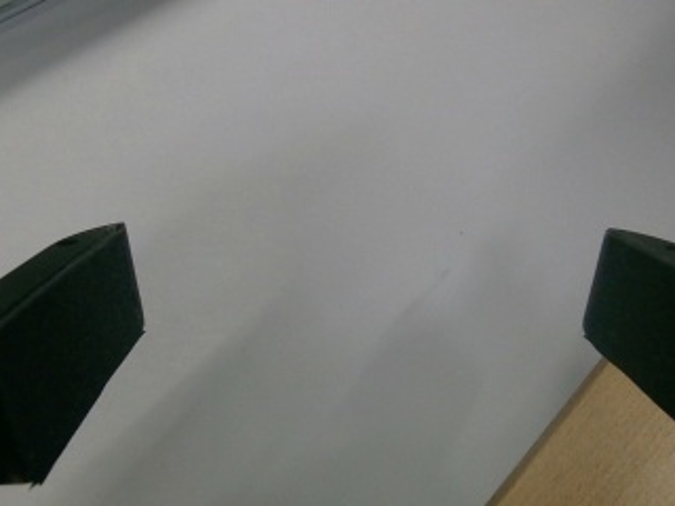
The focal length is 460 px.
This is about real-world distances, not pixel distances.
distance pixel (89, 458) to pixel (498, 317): 11.2 centimeters
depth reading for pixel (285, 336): 12.6 centimeters
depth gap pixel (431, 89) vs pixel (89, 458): 5.7 centimeters
